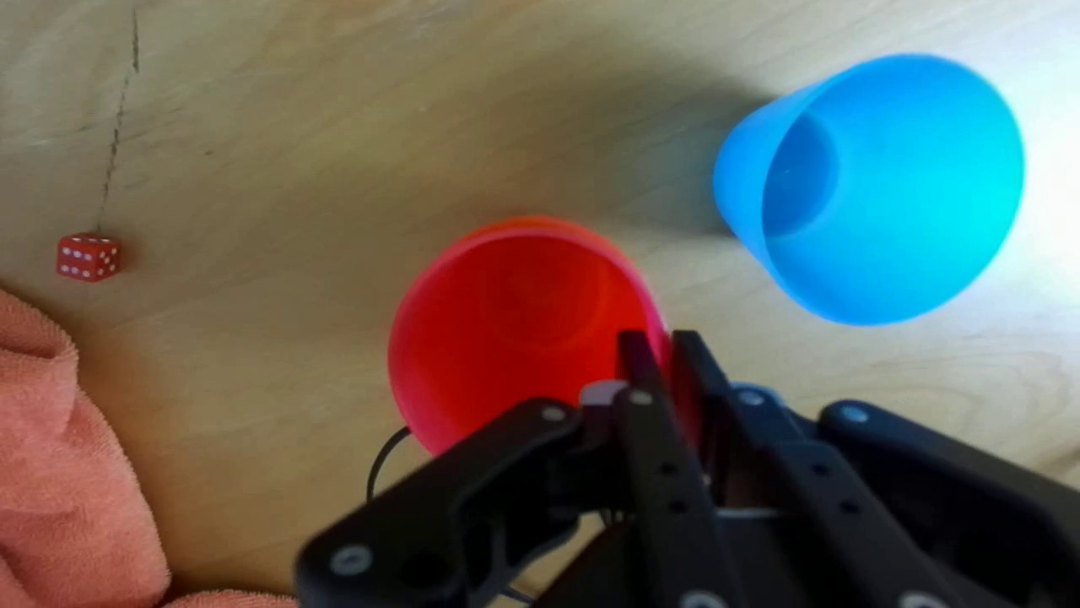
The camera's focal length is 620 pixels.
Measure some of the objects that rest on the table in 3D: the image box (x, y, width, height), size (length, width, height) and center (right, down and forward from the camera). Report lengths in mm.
- blue plastic cup: [714, 55, 310, 270]; [74, 73, 82]; [100, -42, 216] mm
- red dice: [56, 233, 66, 49]; [17, 17, 16]; [-182, -20, 254] mm

